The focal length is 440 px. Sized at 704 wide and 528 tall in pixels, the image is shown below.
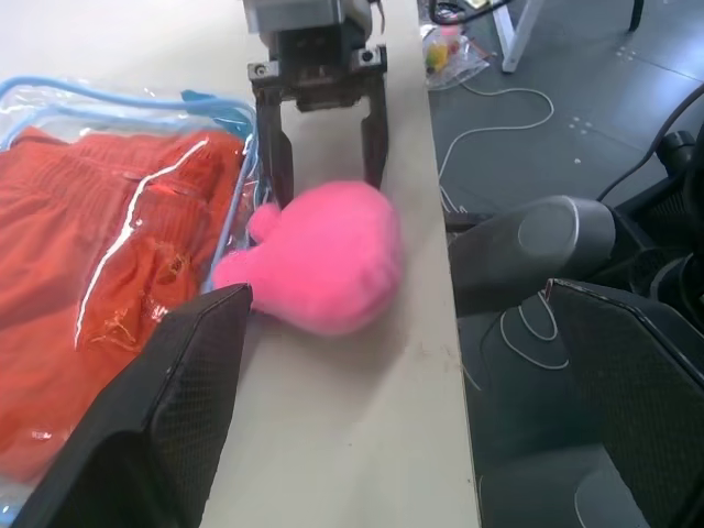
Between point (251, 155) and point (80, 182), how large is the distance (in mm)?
108

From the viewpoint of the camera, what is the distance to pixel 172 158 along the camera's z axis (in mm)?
277

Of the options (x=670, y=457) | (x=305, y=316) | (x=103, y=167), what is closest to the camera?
(x=670, y=457)

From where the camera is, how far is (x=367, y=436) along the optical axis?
0.217m

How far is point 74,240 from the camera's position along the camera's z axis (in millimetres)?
248

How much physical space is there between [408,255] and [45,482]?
23.0 cm

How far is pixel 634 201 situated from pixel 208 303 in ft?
1.857

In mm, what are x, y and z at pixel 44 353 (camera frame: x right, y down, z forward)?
(-157, 45, 219)

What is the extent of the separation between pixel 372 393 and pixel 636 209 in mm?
441

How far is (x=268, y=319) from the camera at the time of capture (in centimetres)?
24.6

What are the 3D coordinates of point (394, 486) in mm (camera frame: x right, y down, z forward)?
(20, 105, 205)

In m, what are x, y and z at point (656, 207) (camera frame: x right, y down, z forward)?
(0.349, -0.068, 0.491)

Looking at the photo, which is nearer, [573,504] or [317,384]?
[317,384]

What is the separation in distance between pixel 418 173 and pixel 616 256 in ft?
0.701

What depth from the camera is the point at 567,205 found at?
0.390 m

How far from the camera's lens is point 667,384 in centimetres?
6.4

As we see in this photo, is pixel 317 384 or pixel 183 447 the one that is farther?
pixel 317 384

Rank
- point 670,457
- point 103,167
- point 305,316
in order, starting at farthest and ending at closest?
1. point 103,167
2. point 305,316
3. point 670,457

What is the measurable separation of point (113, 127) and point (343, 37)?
0.198m

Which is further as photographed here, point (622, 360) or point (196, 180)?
point (196, 180)

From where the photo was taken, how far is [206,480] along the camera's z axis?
0.071m

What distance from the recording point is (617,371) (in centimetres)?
7.6

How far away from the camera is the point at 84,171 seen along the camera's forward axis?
276 millimetres
